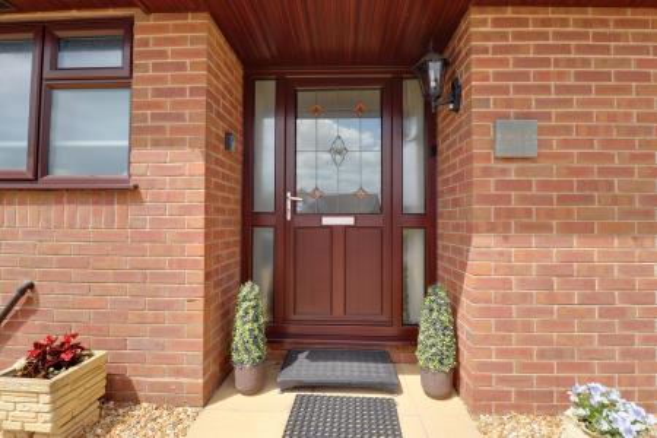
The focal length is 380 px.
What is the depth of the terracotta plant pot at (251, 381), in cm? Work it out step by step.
Edges: (250, 365), (250, 395)
True size ≈ 20.9 cm
Size in the image = 395 - 365 = 30 px
Distance from the camera = focal length × true size / size in the image = 380 × 20.9 / 30 = 264.7 cm
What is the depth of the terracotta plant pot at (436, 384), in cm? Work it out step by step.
Edges: (420, 382), (453, 382)
True size ≈ 22.1 cm
Size in the image = 453 - 420 = 33 px
Distance from the camera = focal length × true size / size in the image = 380 × 22.1 / 33 = 254.5 cm
